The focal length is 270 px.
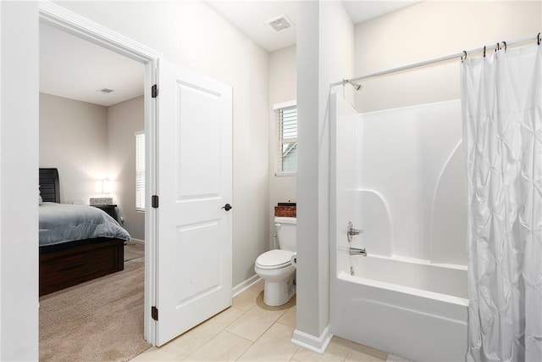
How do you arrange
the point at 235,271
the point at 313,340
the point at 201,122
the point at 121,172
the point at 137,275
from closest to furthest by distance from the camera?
the point at 313,340 < the point at 201,122 < the point at 235,271 < the point at 137,275 < the point at 121,172

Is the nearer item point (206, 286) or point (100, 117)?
point (206, 286)

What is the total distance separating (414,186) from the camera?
7.67 feet

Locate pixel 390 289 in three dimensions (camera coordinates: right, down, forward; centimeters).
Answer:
(78, 71, 173)

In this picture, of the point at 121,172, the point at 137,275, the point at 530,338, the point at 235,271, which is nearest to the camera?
the point at 530,338

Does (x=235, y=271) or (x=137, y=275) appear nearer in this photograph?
(x=235, y=271)

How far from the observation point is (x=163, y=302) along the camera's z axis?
1880mm

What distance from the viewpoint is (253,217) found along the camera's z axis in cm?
297

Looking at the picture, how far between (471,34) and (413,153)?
3.61 feet

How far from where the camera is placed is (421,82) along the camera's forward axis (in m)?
2.46

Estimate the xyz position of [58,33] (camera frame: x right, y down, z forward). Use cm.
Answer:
(-221, -153, 276)

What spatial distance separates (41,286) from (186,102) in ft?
8.34

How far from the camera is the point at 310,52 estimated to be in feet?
6.11

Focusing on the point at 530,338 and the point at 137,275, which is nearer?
the point at 530,338

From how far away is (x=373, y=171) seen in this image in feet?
8.24

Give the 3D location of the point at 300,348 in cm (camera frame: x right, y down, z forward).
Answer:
(20, 116, 183)

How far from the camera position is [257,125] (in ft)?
9.93

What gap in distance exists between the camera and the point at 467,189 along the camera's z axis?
155cm

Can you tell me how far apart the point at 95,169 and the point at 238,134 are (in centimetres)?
406

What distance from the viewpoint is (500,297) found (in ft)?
4.72

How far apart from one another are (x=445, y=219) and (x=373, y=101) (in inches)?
50.9

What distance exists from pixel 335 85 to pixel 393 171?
0.99 m

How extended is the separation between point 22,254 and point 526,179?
6.44 feet
